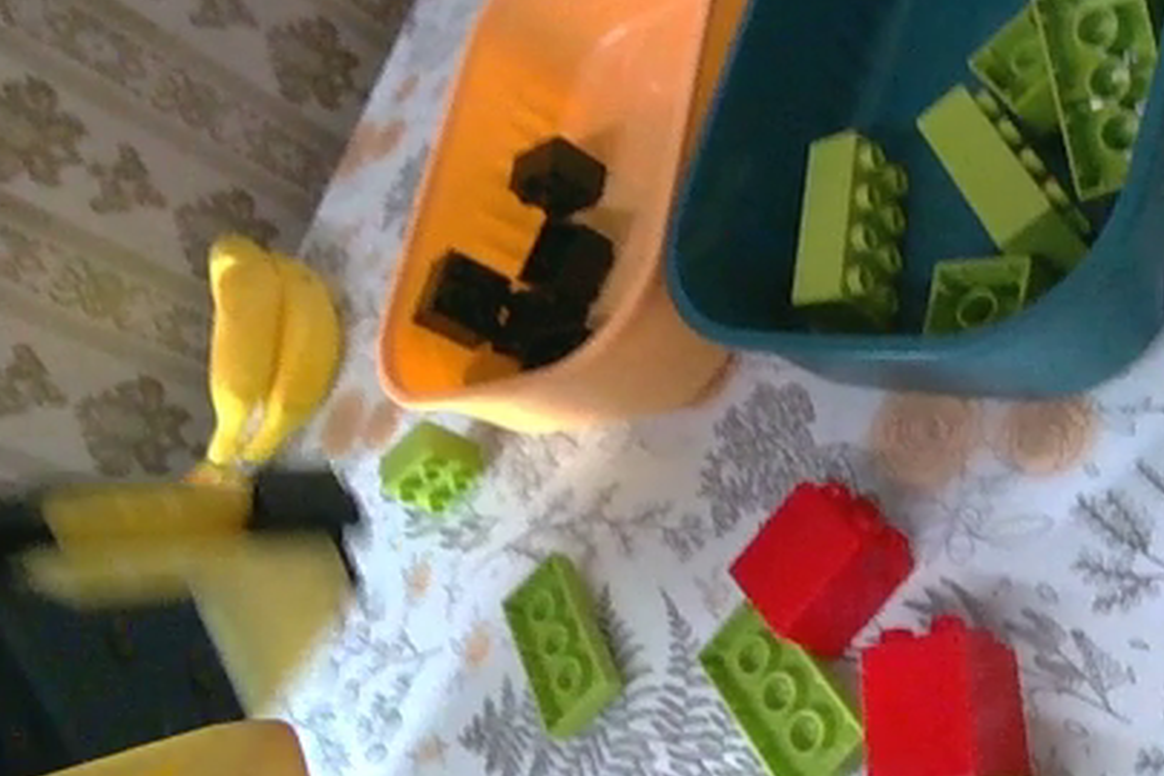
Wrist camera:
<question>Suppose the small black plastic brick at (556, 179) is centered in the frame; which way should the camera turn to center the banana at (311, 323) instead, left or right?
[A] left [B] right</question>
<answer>[A]</answer>
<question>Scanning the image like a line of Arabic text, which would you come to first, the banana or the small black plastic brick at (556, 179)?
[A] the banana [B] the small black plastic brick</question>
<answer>[B]</answer>
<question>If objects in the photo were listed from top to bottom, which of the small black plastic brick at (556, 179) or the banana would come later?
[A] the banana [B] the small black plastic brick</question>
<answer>[A]</answer>
